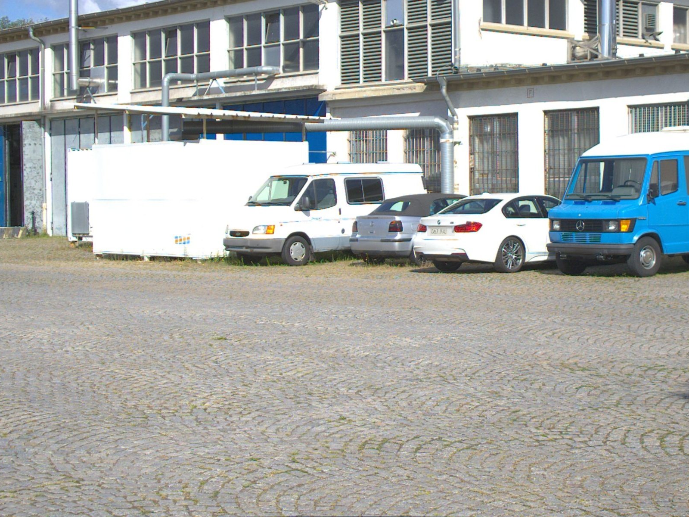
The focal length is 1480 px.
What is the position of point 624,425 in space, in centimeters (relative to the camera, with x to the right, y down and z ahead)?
(189, 112, 995)

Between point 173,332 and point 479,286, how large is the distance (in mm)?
8275

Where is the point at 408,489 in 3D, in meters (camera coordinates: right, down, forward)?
(0.35, 1.25, 8.05)

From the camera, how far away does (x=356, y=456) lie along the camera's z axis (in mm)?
8937

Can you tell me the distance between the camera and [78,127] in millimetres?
50823

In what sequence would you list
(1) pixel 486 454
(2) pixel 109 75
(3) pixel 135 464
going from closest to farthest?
(3) pixel 135 464 < (1) pixel 486 454 < (2) pixel 109 75

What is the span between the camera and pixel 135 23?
156 feet

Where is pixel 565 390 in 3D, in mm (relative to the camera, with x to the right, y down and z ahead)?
(1727, 1025, 11524)

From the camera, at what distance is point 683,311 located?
17969 millimetres

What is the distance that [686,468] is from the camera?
28.3ft

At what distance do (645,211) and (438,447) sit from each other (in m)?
15.5

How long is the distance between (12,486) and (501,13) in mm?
30720

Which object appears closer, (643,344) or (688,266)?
(643,344)

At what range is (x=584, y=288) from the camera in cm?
2222

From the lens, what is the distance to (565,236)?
25221mm

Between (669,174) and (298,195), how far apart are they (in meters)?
7.89

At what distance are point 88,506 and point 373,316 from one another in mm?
9833

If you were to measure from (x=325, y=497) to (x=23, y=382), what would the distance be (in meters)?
4.39

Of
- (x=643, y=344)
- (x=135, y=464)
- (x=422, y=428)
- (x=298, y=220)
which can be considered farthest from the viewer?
(x=298, y=220)

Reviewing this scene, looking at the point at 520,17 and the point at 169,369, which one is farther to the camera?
the point at 520,17

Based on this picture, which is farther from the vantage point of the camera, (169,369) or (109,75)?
(109,75)

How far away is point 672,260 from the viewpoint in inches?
965

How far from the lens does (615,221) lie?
2451 cm
